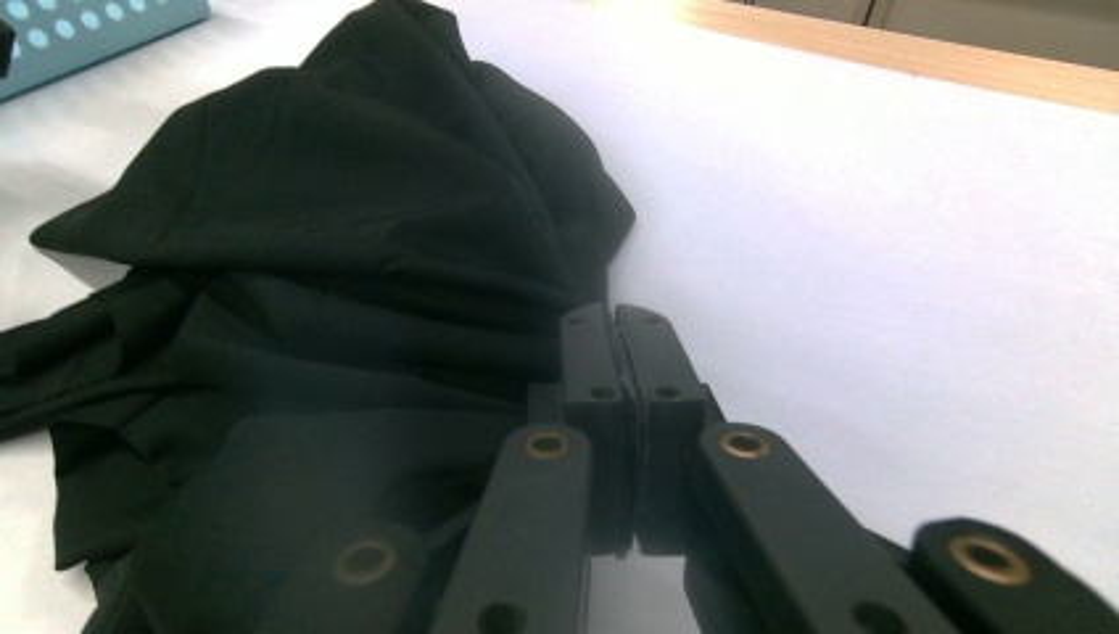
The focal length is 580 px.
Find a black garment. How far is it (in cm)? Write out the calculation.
Position in the image: (362, 217)
Endpoints: (59, 504), (575, 128)
Size in the image = √((575 − 59)² + (504 − 128)²) = 638 px
True size ≈ 19.5 cm
Distance from the camera = focal length × true size ÷ size in the image = 580 × 19.5 ÷ 638 = 17.7 cm
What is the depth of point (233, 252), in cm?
17.6
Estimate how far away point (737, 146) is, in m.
0.263
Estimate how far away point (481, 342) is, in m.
0.168
